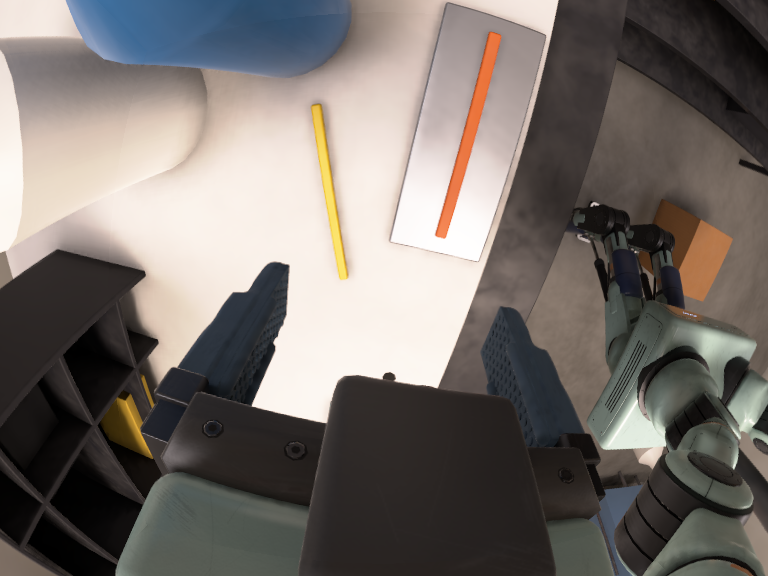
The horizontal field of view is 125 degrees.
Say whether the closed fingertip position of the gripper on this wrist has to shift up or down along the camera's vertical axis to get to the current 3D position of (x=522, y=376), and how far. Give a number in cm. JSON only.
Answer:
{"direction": "down", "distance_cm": 2.0}

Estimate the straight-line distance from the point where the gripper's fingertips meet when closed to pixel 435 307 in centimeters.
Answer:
17.2

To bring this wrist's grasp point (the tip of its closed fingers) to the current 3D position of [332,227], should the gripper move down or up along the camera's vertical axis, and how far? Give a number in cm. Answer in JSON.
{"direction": "up", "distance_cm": 6.0}

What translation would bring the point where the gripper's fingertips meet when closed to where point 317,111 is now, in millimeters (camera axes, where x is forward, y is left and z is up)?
(78, 53, 142)

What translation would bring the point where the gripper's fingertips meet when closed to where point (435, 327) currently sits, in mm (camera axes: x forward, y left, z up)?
(177, -46, -28)

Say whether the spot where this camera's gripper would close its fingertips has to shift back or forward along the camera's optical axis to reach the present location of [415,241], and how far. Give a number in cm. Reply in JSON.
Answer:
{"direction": "forward", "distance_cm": 12.9}

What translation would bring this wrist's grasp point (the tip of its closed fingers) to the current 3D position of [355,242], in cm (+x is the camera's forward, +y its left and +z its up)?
(13.8, 2.8, 4.9)

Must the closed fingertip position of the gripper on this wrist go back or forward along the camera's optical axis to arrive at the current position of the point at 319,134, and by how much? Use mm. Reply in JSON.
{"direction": "forward", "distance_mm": 87}

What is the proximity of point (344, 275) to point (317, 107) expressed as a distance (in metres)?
0.142

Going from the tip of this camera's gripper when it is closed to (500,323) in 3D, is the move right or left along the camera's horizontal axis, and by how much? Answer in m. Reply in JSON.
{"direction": "right", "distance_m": 0.048}

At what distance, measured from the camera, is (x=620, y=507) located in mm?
1771

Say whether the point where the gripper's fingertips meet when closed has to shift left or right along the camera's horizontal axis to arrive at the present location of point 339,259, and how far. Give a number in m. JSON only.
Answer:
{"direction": "left", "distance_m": 0.041}

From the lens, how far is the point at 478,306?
0.414 metres

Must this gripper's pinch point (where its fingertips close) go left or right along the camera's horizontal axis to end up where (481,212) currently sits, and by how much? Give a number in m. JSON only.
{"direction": "right", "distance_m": 0.075}

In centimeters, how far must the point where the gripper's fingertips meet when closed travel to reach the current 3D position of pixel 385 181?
14.6

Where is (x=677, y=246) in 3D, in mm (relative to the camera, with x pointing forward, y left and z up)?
(1004, -1120, 158)

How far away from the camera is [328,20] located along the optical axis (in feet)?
0.523

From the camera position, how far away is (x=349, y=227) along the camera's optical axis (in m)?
0.290
